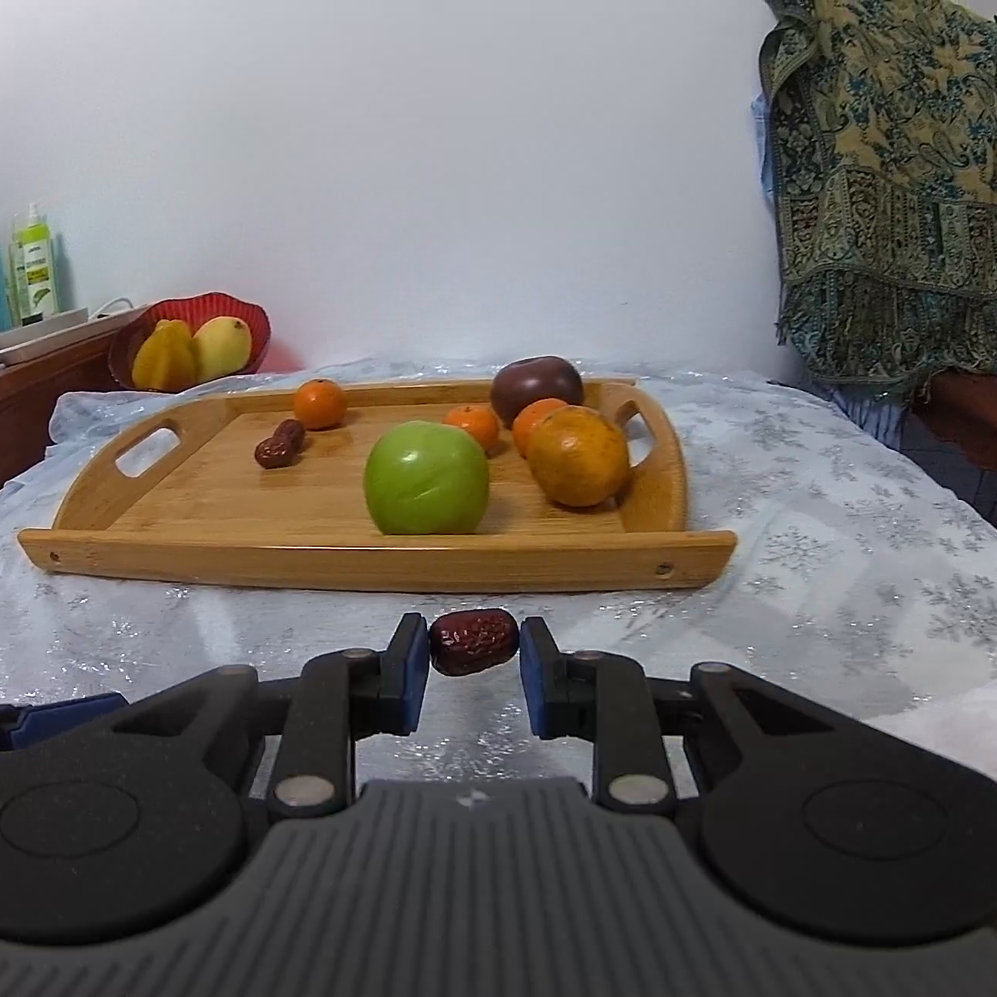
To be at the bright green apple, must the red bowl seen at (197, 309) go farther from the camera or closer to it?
Closer.

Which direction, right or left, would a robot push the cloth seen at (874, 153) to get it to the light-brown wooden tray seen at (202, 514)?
Left.

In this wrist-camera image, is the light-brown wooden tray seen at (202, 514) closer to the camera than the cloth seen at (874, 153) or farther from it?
Closer.

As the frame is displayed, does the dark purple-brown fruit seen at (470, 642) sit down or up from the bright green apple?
Down.

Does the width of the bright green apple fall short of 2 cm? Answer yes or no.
No.

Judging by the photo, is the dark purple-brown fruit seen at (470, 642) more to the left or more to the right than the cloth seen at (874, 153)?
Left.

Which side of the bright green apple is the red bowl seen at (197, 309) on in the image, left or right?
Left.

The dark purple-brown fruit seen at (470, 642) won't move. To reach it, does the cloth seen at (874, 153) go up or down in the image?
Down.

